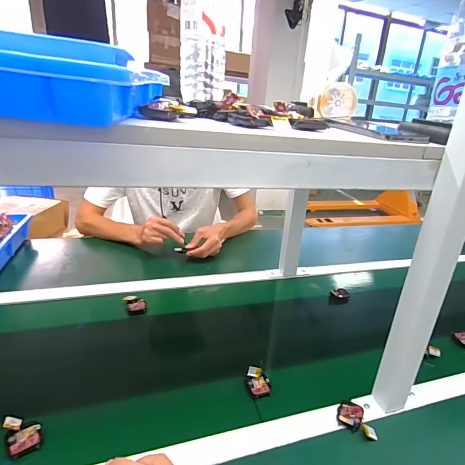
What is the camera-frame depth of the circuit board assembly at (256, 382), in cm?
58.0
